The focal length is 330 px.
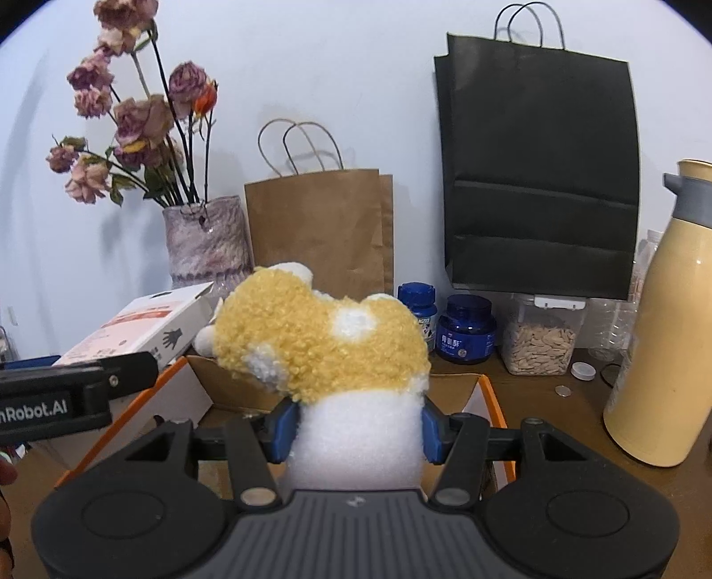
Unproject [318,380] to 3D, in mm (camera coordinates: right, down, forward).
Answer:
(-15, 22, 123)

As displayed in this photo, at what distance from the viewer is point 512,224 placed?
0.341 m

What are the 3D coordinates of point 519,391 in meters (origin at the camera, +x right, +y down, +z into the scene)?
(0.210, 0.090, 0.385)

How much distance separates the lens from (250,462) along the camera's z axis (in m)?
0.069

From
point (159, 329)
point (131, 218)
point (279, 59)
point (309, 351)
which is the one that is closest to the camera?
point (309, 351)

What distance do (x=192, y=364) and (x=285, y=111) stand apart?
0.394 meters

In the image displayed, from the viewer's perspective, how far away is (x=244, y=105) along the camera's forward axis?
43.4cm

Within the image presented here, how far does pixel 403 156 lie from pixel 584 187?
25.6 cm

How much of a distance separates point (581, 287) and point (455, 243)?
0.572 feet

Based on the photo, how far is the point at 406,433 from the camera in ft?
0.362

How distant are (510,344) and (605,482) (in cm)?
40.0

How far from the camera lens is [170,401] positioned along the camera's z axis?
0.989 feet

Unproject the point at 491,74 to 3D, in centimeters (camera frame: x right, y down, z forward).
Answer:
(15.8, -29.2, 28.4)

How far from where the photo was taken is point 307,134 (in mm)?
442

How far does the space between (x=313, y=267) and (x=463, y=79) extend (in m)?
0.315

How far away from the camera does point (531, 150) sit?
0.306m

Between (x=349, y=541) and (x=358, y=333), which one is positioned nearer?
(x=349, y=541)

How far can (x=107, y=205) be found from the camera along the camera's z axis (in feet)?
1.810

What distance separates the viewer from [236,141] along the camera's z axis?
46.0cm

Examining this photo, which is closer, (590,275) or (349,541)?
(349,541)

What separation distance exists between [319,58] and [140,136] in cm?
29.1

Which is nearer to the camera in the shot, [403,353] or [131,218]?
[403,353]

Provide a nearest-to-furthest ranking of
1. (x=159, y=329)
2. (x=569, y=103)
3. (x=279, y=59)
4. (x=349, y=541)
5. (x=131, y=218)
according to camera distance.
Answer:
(x=349, y=541), (x=159, y=329), (x=569, y=103), (x=279, y=59), (x=131, y=218)
